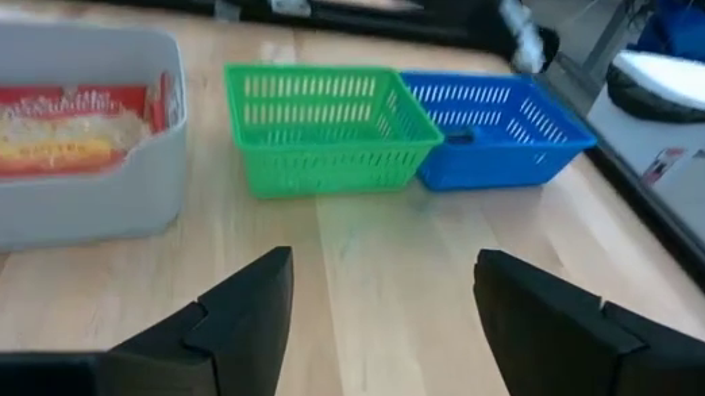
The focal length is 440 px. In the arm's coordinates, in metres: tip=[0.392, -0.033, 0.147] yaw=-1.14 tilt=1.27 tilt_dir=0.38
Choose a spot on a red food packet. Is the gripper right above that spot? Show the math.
Red food packet: at (34, 126)
Spot straight below the gripper: below the image
Error right in the image ≈ -0.188 m
Error up in the image ≈ 0.158 m
Image right, in the arm's axes = (cos(yaw), sin(yaw)) = (cos(-1.14), sin(-1.14)) = (0.418, -0.909)
Image up, in the arm's axes = (-sin(yaw), cos(yaw)) = (0.909, 0.418)
Move = error right × image right + error up × image up = -0.188 × (0.418, -0.909) + 0.158 × (0.909, 0.418) = (0.065, 0.237) m
New position = tip + move = (0.392, -0.033) + (0.065, 0.237) = (0.457, 0.204) m
Length of the move = √(0.065² + 0.237²) = 0.246 m
Lined up (within 0.02 m)? 0.246 ≥ 0.02, so no
